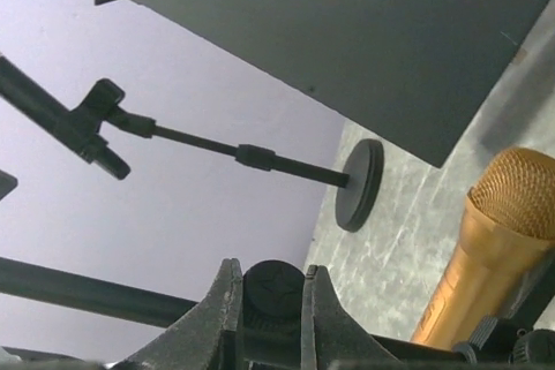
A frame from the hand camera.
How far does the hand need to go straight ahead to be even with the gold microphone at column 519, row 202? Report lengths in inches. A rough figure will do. 3 in.
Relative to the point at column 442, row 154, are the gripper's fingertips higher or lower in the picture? Lower.
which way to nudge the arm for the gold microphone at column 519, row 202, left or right Right.
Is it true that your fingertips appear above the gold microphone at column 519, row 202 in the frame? No.
